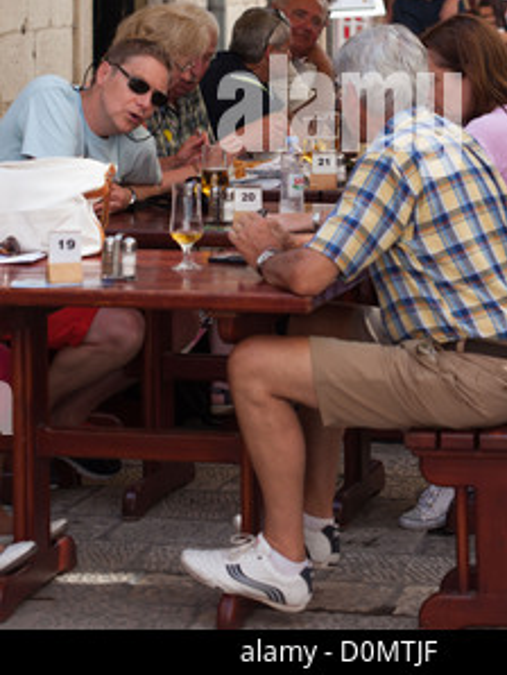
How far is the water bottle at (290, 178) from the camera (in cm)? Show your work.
Endpoints: (292, 135), (291, 213)
Real span ≈ 24.3 cm
Span in pixels = √((292 - 291)² + (213 - 135)²) = 78 px
Focal length ≈ 3310 px
Depth = focal length · real span / span in pixels = 3310 · 24.3 / 78 = 1031.2 cm
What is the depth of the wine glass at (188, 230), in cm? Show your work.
Endpoints: (185, 181), (185, 272)
Real span ≈ 24.6 cm
Span in pixels = 272 - 181 = 91 px
Depth = focal length · real span / span in pixels = 3310 · 24.6 / 91 = 894.8 cm
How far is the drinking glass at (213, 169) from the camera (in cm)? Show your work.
Endpoints: (208, 144), (208, 196)
Real span ≈ 16.8 cm
Span in pixels = 196 - 144 = 52 px
Depth = focal length · real span / span in pixels = 3310 · 16.8 / 52 = 1069.4 cm
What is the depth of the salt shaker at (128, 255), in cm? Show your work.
Endpoints: (129, 236), (128, 279)
Real span ≈ 11.0 cm
Span in pixels = √((129 - 128)² + (279 - 236)²) = 43 px
Depth = focal length · real span / span in pixels = 3310 · 11.0 / 43 = 846.7 cm
